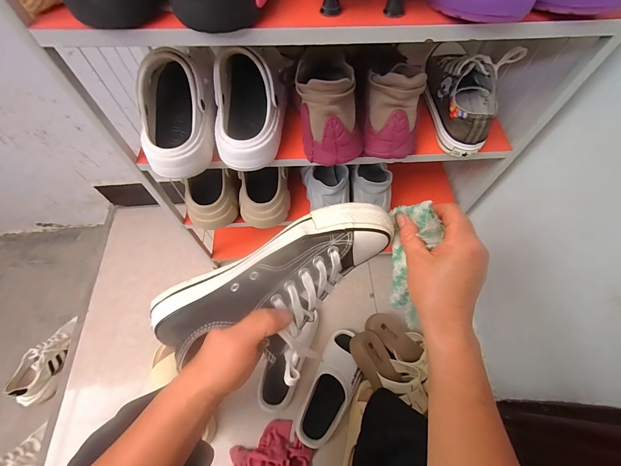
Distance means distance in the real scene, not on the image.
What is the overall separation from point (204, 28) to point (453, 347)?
36.6cm

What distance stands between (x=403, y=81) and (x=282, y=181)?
11.53 inches

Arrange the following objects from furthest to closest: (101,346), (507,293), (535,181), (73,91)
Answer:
1. (101,346)
2. (507,293)
3. (535,181)
4. (73,91)

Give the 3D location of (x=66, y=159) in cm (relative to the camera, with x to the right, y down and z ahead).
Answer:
(-65.7, -19.6, 77.7)

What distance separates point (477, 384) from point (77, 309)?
1152 millimetres

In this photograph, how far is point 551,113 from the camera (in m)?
0.401

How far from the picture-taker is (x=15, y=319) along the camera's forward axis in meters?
0.917

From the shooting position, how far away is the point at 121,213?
94.1 centimetres

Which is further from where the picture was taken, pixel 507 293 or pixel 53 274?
pixel 53 274

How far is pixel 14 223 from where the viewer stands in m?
1.042

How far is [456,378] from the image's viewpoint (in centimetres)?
23.9

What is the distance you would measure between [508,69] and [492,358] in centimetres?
55.7

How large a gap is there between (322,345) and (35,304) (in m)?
0.943

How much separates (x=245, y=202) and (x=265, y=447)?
21.34 inches

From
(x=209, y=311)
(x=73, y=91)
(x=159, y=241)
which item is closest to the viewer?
(x=209, y=311)

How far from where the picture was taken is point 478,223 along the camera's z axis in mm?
647

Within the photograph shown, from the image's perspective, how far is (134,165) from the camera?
0.455m

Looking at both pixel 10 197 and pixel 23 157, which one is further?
pixel 10 197

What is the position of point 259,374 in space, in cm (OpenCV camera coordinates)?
(-12.3, 34.1, 69.9)

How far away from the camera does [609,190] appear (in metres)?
0.417

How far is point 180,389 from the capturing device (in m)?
0.235

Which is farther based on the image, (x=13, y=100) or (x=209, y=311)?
(x=13, y=100)

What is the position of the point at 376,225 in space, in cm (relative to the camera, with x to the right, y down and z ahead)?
(6.3, -0.7, 27.6)
